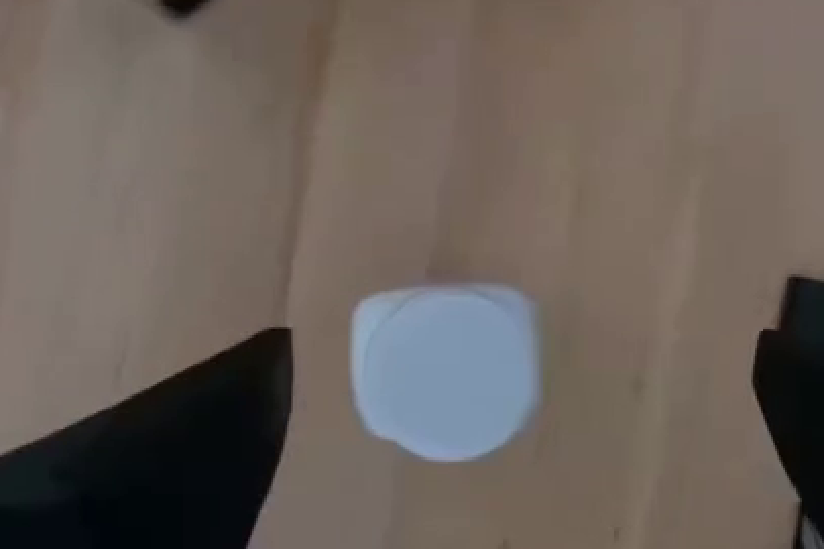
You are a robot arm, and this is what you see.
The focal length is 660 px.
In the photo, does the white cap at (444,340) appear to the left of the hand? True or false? true
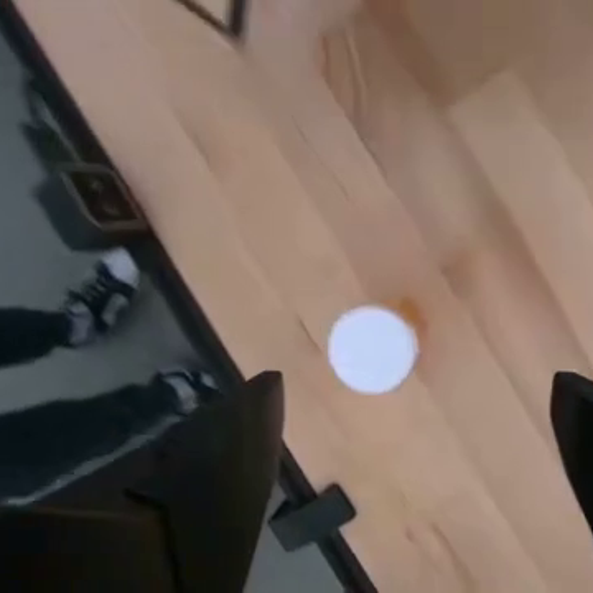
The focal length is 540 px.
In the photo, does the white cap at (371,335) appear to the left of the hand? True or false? true
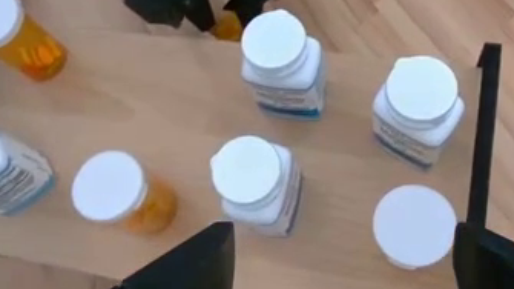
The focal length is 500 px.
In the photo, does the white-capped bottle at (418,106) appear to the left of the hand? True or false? false
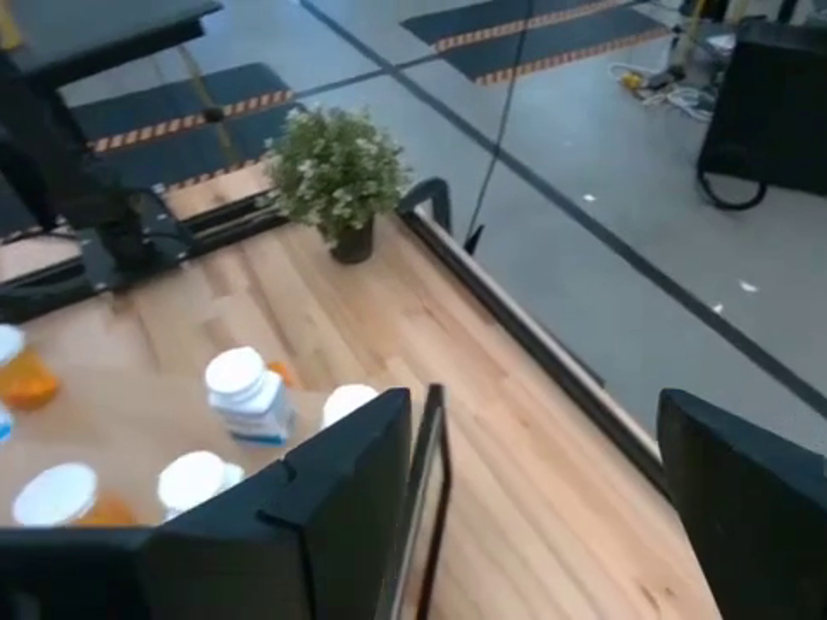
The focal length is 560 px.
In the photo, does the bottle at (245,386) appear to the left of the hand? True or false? true
